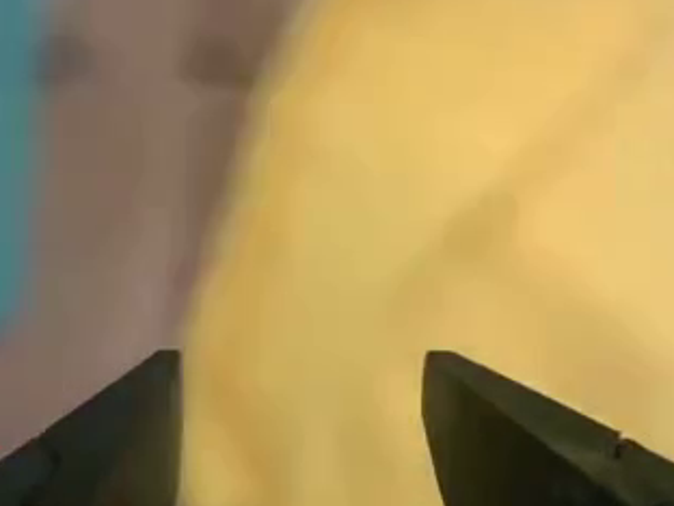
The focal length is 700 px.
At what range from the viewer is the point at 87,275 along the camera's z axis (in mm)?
178

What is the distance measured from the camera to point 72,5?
20.8 cm

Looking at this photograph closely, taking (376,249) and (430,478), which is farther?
(376,249)

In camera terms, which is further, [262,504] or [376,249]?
[376,249]

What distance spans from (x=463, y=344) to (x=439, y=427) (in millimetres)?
100

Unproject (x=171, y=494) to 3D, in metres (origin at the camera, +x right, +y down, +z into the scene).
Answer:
(-0.022, 0.032, 0.092)

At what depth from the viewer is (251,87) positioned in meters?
0.214

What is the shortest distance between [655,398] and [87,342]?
15.7 centimetres

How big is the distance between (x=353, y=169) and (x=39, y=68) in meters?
0.097

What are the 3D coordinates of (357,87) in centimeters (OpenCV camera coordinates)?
(0.6, -5.2, 22.4)

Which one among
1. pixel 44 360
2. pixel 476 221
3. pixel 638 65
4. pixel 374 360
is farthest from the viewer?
pixel 638 65

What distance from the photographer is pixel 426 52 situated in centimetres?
23.7

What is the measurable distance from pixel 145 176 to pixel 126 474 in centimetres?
13.6

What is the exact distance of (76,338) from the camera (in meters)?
0.171

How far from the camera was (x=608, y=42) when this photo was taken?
0.260 m

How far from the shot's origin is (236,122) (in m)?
0.208

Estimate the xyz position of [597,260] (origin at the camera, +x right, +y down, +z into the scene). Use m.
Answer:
(0.076, 0.002, 0.223)

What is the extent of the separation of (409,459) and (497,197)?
85mm

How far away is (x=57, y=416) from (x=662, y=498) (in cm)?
13.8

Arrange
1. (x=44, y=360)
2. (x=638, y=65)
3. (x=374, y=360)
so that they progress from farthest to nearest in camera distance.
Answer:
(x=638, y=65)
(x=374, y=360)
(x=44, y=360)

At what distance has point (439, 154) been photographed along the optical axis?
22.2 centimetres

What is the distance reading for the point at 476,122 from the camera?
0.758ft

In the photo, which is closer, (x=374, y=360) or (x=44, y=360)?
(x=44, y=360)
